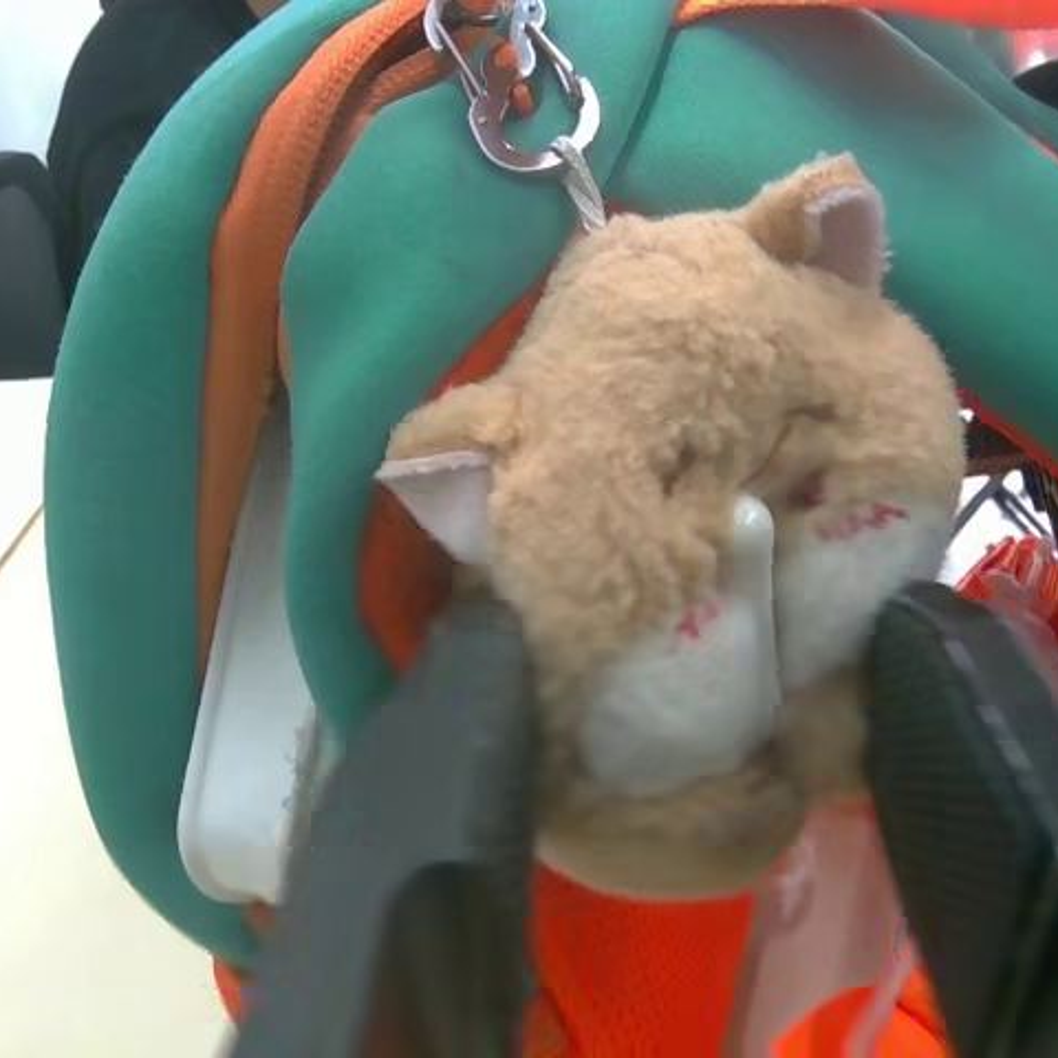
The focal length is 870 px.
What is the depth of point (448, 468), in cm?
8.6
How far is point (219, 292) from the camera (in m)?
0.102
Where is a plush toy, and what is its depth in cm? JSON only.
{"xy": [708, 461], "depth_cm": 8.4}
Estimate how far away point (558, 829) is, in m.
0.088
